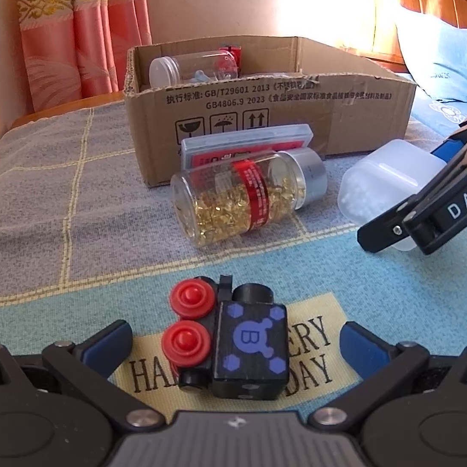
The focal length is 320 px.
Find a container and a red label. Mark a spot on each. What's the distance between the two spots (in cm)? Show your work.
Container: pixel (222, 200), depth ≈ 16.5 cm
Red label: pixel (248, 171), depth ≈ 17.1 cm
Difference in the image plane ≈ 2.2 cm
Depth difference = 17.1 − 16.5 = 0.6 cm
Straight-line distance = √(difference in the image plane² + depth difference²) = √(2.2² + 0.6²) = 2.3 cm
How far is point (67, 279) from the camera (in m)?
0.171
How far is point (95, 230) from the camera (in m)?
0.196
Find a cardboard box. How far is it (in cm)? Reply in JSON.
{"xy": [355, 105], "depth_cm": 22.8}
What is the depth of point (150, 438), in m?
0.052
